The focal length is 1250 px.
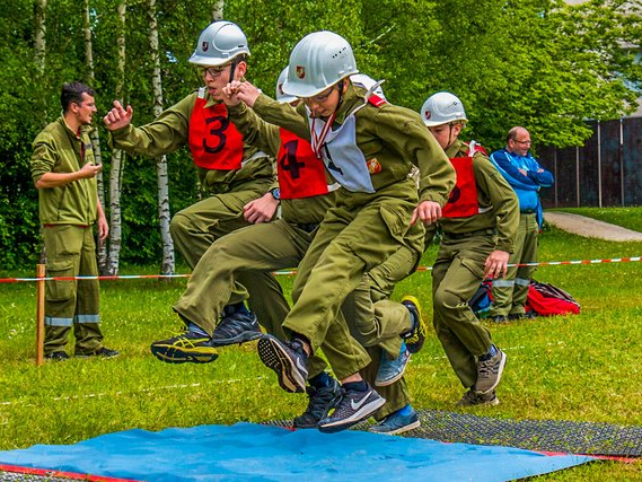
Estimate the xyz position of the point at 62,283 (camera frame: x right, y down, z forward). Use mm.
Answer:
(-2532, 420, 12242)

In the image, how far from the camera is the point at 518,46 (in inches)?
1365

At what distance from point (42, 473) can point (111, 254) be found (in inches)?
670

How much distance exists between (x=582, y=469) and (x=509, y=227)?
121 inches

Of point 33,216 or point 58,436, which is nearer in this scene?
point 58,436

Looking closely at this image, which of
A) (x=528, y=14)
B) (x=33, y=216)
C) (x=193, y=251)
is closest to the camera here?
(x=193, y=251)

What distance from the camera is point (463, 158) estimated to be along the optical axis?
9.75 meters

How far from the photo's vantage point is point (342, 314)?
766 cm

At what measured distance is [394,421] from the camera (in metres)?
8.10

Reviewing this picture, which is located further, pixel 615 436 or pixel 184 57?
pixel 184 57

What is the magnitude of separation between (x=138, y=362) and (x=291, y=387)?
545cm

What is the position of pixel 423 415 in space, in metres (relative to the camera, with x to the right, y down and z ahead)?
(0.72, 1.22, 8.74)

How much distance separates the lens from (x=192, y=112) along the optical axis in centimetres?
903

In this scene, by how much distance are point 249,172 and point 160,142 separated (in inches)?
28.2

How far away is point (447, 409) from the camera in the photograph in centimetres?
926

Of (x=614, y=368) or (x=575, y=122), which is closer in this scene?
(x=614, y=368)

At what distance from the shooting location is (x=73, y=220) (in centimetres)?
1233

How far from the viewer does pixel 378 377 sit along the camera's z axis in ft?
26.5

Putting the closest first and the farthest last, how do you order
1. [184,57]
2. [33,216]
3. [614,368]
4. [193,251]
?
[193,251], [614,368], [184,57], [33,216]

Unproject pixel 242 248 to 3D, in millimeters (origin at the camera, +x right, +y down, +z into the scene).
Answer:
(-503, 50, 7972)

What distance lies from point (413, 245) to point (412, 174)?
2.69 feet

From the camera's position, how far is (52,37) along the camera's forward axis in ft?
77.2

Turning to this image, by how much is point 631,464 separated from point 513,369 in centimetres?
435
